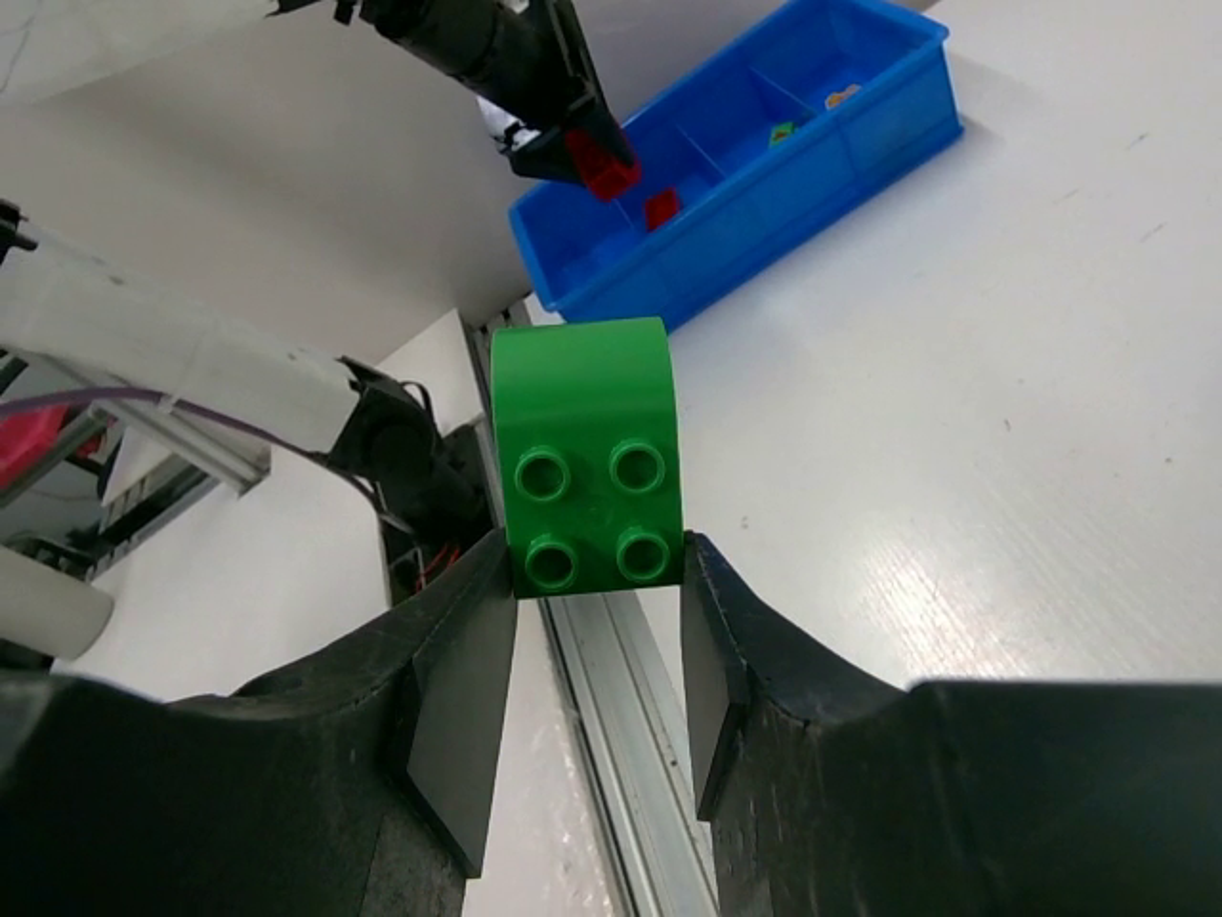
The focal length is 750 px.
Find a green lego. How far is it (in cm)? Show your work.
Pixel: (583, 392)
Opposite edges: (577, 326), (598, 590)
Apparent size = sqrt((598 - 577)**2 + (590 - 326)**2) = 265 px
Real size ~ 4.8 cm
Distance from the camera = focal length * real size / apparent size = 750 * 4.8 / 265 = 13.6 cm
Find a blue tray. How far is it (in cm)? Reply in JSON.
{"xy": [757, 191], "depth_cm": 54.8}
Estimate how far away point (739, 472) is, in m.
0.495
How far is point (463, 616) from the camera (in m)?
0.101
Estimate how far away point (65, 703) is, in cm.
3.4
